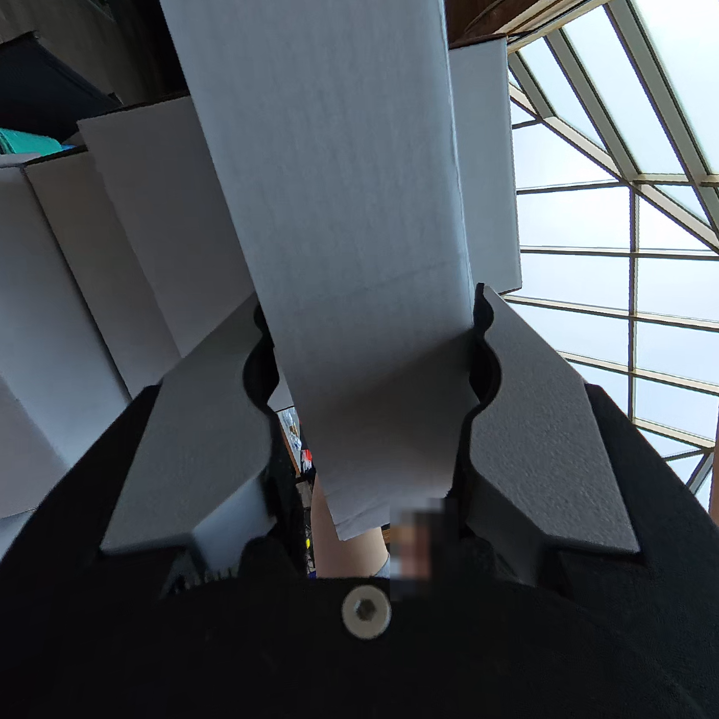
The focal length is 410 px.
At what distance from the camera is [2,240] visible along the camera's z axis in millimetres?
190

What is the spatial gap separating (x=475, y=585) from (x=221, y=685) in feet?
0.102

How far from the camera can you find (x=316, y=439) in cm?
11.6

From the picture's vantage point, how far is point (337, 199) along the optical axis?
86mm

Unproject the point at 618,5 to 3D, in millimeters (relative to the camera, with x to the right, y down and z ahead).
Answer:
(2010, -2758, 2856)

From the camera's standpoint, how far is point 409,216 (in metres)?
0.089

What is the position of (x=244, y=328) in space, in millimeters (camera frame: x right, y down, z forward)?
(-30, -9, 111)

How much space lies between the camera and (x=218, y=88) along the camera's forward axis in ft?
0.239

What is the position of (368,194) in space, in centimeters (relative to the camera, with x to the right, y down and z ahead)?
(0.2, -3.6, 8.6)

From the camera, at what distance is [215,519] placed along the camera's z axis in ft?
0.223

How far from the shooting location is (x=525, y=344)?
101 millimetres

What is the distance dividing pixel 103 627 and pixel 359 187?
3.25 inches

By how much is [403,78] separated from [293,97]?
22mm

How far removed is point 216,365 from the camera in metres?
0.099

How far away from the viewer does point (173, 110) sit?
0.164m
